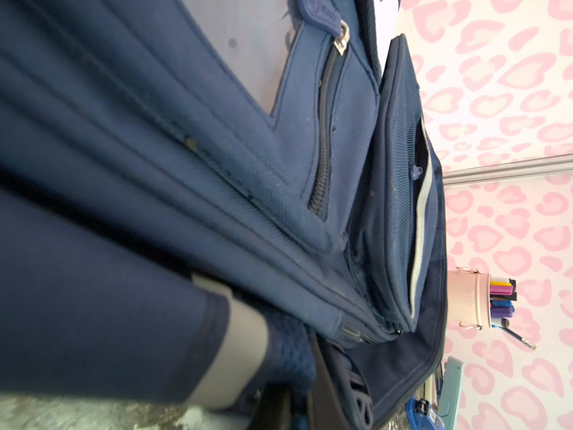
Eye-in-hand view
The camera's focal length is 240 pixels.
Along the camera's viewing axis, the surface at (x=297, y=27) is nine centimetres out.
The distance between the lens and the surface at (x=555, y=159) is fifty-seven centimetres.
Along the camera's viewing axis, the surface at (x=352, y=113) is twelve centimetres out.
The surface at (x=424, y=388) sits forty-nine centimetres from the camera.
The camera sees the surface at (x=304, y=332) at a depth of eight centimetres.
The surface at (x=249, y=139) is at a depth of six centimetres.
